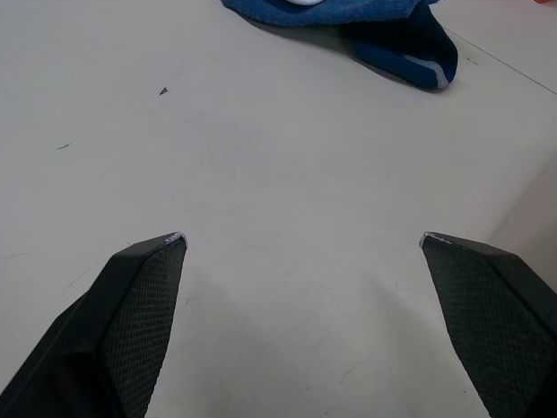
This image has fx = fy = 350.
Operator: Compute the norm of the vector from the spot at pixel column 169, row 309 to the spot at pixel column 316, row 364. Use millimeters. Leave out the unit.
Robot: 69
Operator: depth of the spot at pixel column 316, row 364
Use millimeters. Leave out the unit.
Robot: 132
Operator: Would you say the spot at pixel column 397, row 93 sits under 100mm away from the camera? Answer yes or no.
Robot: no
